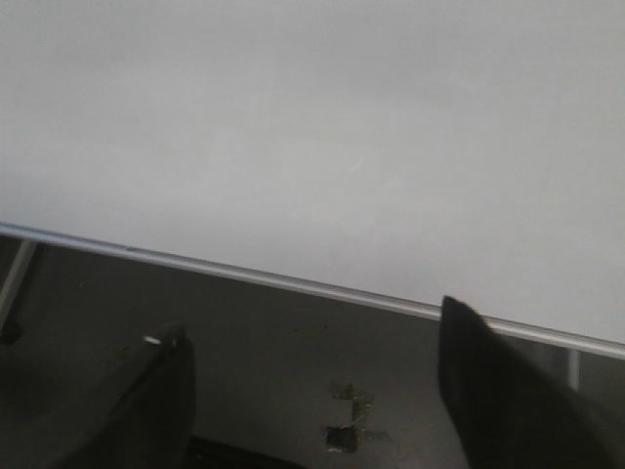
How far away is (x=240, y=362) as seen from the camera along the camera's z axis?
1.11 metres

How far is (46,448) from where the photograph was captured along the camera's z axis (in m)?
0.07

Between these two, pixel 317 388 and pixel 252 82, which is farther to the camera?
pixel 317 388

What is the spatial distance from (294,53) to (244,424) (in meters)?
0.94

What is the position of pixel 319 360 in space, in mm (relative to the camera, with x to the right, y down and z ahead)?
(23, 310, 1094)

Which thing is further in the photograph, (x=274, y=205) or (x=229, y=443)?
(x=229, y=443)

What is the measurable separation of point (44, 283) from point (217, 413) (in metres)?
0.56

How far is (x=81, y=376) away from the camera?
3.728 feet

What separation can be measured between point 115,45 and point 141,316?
94.7cm

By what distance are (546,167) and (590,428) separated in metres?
0.28

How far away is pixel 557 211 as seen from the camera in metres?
0.34

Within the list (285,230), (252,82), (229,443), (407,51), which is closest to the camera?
(407,51)

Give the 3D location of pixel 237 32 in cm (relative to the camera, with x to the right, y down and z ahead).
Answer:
(-4.6, -12.3, 31.3)

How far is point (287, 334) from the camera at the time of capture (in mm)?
1124

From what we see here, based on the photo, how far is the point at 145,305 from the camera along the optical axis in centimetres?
118.4

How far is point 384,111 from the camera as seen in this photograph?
32.1 cm

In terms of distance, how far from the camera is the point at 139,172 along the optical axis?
0.41 metres

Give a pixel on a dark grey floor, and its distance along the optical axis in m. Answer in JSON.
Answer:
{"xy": [292, 352], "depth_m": 1.108}
